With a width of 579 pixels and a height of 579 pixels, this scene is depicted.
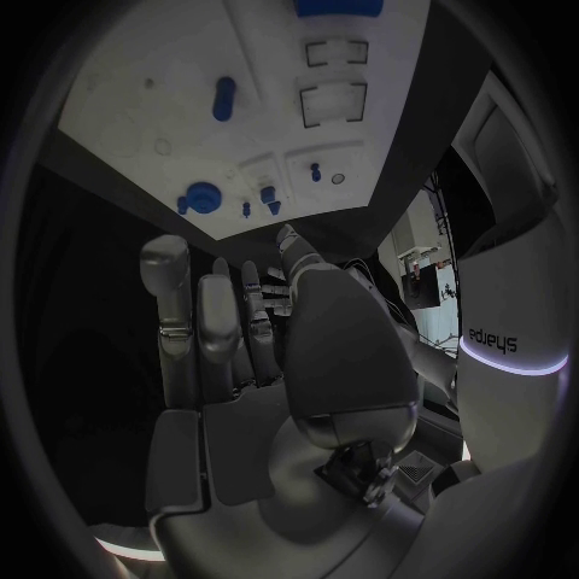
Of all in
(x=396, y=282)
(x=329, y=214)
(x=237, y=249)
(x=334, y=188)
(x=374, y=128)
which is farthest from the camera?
(x=396, y=282)

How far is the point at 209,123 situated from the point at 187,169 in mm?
75

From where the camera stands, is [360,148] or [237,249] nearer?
[360,148]

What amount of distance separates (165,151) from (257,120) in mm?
119

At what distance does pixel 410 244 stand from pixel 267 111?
1.712m

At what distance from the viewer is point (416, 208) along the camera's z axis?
4.107 feet

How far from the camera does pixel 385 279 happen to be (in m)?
1.392

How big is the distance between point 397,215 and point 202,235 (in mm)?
514

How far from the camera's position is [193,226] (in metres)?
0.315

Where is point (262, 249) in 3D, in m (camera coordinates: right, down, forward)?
(-0.072, -0.100, 0.498)

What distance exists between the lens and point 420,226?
1251 mm

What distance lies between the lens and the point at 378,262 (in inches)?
54.70

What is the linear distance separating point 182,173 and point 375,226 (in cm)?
47.6

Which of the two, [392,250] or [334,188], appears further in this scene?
[392,250]

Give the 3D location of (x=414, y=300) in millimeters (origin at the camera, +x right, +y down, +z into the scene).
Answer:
(1440, 110, 1473)

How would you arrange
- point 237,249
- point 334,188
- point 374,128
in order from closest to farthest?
point 374,128
point 334,188
point 237,249

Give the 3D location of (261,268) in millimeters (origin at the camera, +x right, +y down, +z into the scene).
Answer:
(-103, -69, 680)

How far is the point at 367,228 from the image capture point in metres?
0.434

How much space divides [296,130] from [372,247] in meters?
0.541

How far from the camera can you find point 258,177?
224mm

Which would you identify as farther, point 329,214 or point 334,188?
point 329,214

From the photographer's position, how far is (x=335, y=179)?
0.782ft

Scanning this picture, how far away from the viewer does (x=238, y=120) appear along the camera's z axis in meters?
0.135
